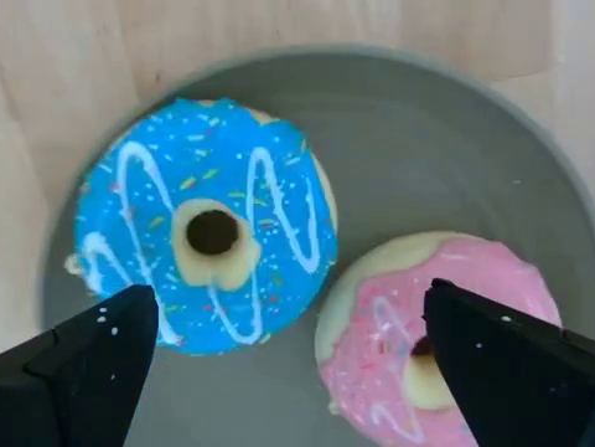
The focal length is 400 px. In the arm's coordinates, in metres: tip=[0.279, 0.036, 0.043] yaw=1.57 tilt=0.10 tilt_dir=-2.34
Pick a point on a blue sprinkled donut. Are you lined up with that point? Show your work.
Blue sprinkled donut: at (207, 224)
Spot straight below the gripper: (289, 267)
Gap right in the image: about -0.026 m
Gap up in the image: about 0.013 m
Image right, in the arm's axes = (cos(yaw), sin(yaw)) = (cos(1.57), sin(1.57)) = (0.001, 1.000)
Image up, in the arm's axes = (-sin(yaw), cos(yaw)) = (-1.000, 0.001)
Move = gap right * image right + gap up * image up = -0.026 * (0.001, 1.000) + 0.013 * (-1.000, 0.001) = (-0.013, -0.026) m
Target = tip + move = (0.279, 0.036) + (-0.013, -0.026) = (0.266, 0.010) m
Distance to move = sqrt((-0.013)^2 + (-0.026)^2) = 0.029 m
Lined up (within 0.02 m)? 0.029 >= 0.02, so no
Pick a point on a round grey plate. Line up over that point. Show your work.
Round grey plate: at (436, 137)
Spot straight below the gripper: (289, 267)
Gap right in the image: about 0.050 m
Gap up in the image: about 0.039 m
Image right, in the arm's axes = (cos(yaw), sin(yaw)) = (cos(1.57), sin(1.57)) = (0.001, 1.000)
Image up, in the arm's axes = (-sin(yaw), cos(yaw)) = (-1.000, 0.001)
Move = gap right * image right + gap up * image up = 0.050 * (0.001, 1.000) + 0.039 * (-1.000, 0.001) = (-0.039, 0.050) m
Target = tip + move = (0.279, 0.036) + (-0.039, 0.050) = (0.240, 0.086) m
Distance to move = sqrt((-0.039)^2 + 0.050^2) = 0.063 m
Lined up before moving (within 0.02 m)? 0.063 >= 0.02, so no
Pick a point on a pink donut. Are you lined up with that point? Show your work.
Pink donut: at (368, 354)
Spot straight below the gripper: (289, 267)
Gap right in the image: about 0.027 m
Gap up in the image: about -0.030 m
Image right, in the arm's axes = (cos(yaw), sin(yaw)) = (cos(1.57), sin(1.57)) = (0.001, 1.000)
Image up, in the arm's axes = (-sin(yaw), cos(yaw)) = (-1.000, 0.001)
Move = gap right * image right + gap up * image up = 0.027 * (0.001, 1.000) + (-0.030) * (-1.000, 0.001) = (0.030, 0.027) m
Target = tip + move = (0.279, 0.036) + (0.030, 0.027) = (0.309, 0.063) m
Distance to move = sqrt(0.030^2 + 0.027^2) = 0.040 m
Lined up (within 0.02 m)? 0.040 >= 0.02, so no
